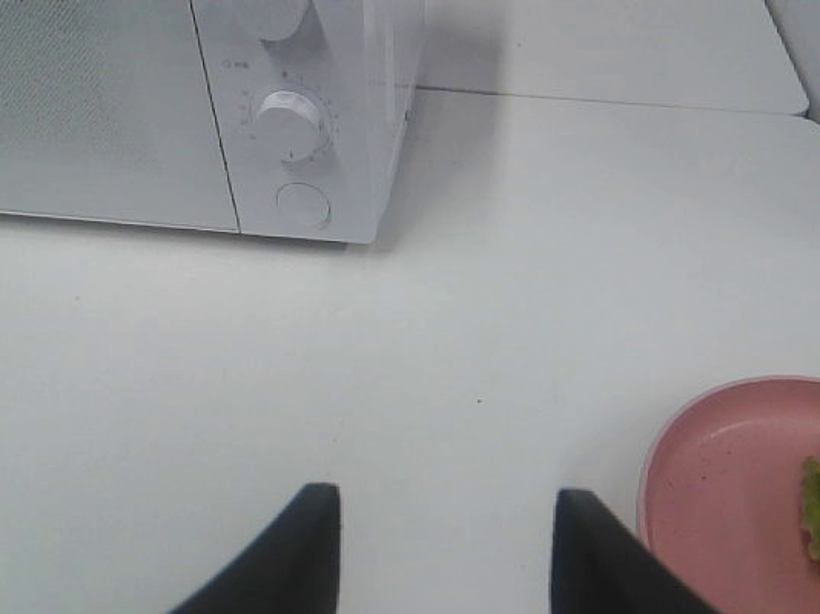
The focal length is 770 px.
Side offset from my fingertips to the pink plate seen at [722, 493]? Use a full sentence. Taken left-right from the claw, the pink plate seen at [722, 493] is located 13.5 cm to the right.
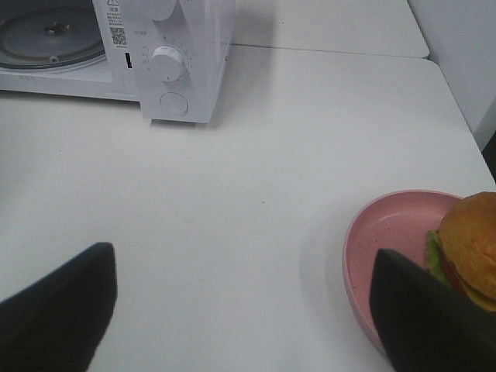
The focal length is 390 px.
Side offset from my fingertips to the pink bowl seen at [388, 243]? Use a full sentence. Taken left-right from the claw, the pink bowl seen at [388, 243] is located 14.1 cm to the right.
